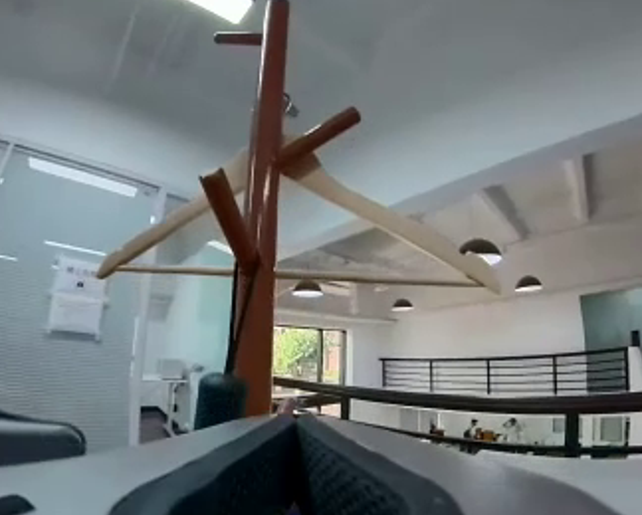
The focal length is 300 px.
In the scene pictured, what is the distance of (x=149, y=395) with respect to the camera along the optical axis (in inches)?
139.26

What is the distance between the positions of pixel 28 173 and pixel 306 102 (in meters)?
2.370

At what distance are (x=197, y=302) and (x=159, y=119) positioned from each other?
5.738 feet

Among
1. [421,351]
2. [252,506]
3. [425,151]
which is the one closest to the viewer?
[252,506]

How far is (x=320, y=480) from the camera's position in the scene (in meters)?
0.083

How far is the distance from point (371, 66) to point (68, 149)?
2.421 m

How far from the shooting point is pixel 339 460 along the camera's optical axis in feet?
0.255

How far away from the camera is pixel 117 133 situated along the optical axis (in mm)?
1851

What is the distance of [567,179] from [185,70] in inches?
194.10

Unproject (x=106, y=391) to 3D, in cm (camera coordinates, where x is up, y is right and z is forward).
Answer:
(-84.8, -135.0, 152.0)

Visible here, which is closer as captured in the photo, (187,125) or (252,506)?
(252,506)

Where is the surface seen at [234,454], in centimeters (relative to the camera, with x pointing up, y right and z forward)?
(-5.7, -2.4, 7.4)

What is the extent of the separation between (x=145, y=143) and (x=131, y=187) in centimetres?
38.1

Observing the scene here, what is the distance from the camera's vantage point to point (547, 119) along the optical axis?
1.293 metres

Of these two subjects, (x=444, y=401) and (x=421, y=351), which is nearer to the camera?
(x=444, y=401)

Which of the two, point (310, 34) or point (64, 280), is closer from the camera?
point (64, 280)

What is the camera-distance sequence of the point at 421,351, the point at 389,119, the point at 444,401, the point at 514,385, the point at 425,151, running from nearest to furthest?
1. the point at 444,401
2. the point at 425,151
3. the point at 389,119
4. the point at 514,385
5. the point at 421,351

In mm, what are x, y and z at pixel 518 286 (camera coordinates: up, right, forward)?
(-479, 3424, 4718)

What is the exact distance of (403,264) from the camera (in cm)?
575.9

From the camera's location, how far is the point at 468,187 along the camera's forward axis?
5.502ft

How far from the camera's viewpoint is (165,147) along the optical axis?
2.104 m

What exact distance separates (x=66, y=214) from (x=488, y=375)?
688.8cm

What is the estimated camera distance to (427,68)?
75.21 inches
